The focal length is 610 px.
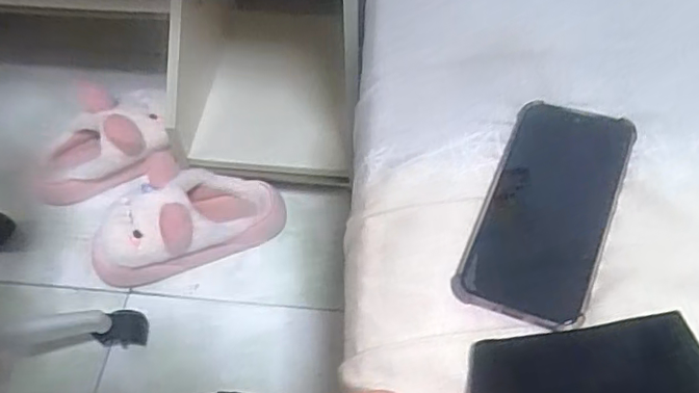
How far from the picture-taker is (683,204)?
387mm

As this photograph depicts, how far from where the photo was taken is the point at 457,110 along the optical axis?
1.470ft

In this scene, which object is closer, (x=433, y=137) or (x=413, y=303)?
(x=413, y=303)

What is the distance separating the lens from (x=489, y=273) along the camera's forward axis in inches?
15.15

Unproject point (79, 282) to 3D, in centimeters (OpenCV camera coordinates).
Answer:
(-39.6, 12.6, 89.8)

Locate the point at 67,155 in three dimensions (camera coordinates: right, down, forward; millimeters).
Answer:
(-464, -67, 1004)

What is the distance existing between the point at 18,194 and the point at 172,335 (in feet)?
1.206

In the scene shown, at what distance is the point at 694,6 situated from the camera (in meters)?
0.466

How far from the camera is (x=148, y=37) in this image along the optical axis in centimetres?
100.3

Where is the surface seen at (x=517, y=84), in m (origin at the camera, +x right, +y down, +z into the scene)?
(0.123, -0.082, 0.447)

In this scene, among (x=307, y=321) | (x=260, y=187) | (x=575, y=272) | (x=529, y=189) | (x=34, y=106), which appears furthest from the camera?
(x=34, y=106)

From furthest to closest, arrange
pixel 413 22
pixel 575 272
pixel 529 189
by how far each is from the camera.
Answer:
pixel 413 22 > pixel 529 189 > pixel 575 272

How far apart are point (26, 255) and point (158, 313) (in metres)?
0.233

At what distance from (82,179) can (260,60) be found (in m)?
0.336

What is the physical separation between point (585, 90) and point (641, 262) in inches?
5.27

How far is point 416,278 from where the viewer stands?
0.398 metres

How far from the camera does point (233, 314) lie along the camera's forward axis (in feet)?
2.834

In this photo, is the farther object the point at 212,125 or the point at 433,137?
the point at 212,125

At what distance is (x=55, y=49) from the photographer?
1.106m

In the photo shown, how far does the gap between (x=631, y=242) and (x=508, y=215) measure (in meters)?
0.077

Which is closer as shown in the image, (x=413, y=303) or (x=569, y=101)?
(x=413, y=303)

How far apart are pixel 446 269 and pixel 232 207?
23.24 inches

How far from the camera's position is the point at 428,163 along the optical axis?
438mm
